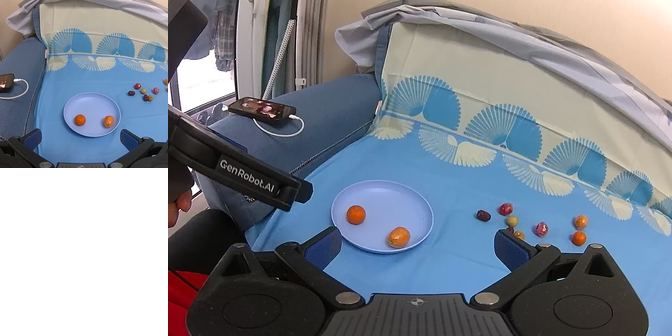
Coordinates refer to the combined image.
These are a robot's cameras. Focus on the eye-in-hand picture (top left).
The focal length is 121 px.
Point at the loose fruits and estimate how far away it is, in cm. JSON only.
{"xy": [156, 90], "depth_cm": 51.2}
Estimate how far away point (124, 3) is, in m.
0.521
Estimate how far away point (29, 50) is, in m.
0.529
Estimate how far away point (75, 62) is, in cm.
70.4
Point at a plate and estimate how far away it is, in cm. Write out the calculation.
Location: (72, 104)
Opposite edges: (63, 115), (120, 115)
Apparent span = 120 - 63 = 57 px
Actual span ≈ 19.9 cm
Distance = focal length * actual span / apparent span = 121 * 19.9 / 57 = 42.2 cm
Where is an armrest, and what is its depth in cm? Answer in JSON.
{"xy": [9, 93], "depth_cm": 29.8}
